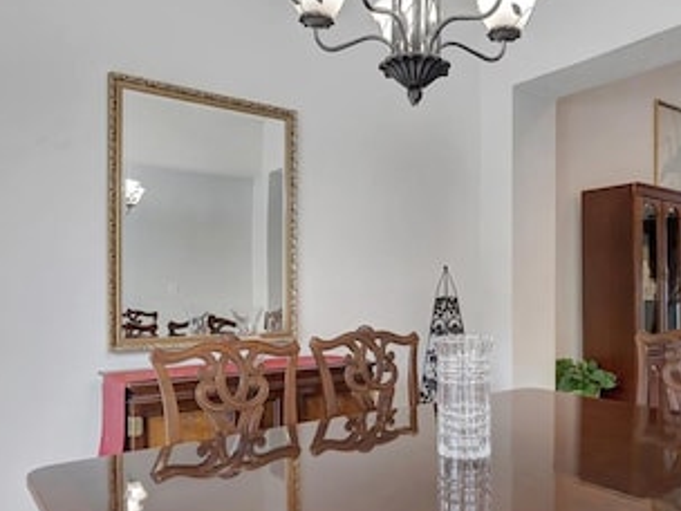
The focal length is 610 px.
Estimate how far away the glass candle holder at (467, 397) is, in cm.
147.9
